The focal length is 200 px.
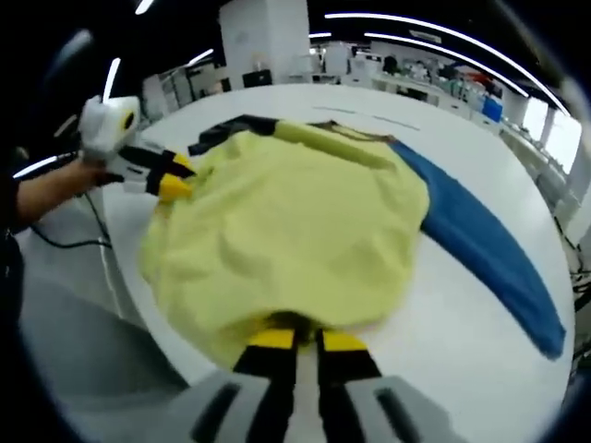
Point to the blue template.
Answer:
(489, 249)

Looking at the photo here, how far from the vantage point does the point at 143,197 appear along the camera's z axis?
259 mm

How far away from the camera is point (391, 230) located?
0.529 ft

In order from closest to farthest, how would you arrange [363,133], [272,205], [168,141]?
[272,205] < [363,133] < [168,141]

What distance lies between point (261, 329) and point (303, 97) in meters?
0.753

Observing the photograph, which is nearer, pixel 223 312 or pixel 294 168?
pixel 223 312

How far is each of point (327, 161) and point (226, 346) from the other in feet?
0.783

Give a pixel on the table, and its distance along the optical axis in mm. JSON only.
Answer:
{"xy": [443, 323], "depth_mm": 108}

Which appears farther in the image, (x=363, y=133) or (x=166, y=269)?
(x=363, y=133)

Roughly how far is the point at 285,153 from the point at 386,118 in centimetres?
31.5

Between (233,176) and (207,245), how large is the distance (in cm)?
10.7

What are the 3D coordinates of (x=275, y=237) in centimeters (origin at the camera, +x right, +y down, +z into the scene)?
(-2.5, 0.0, 17.0)

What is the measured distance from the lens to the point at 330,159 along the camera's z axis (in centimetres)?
25.0

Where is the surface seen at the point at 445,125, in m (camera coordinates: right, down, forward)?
(0.428, -0.338, 0.397)

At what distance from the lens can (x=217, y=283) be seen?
0.453 ft

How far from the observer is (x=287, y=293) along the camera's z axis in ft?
0.408

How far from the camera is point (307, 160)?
0.250m

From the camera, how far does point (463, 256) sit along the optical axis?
5.52 inches

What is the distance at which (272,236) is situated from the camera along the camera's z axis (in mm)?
172
